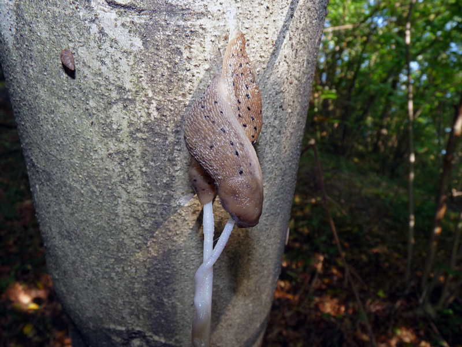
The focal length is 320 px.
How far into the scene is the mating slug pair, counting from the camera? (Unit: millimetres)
Depth: 169 mm.
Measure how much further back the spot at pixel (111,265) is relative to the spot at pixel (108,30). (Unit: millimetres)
Approximately 41 mm.
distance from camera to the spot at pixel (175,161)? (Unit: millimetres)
It's 180 mm away.
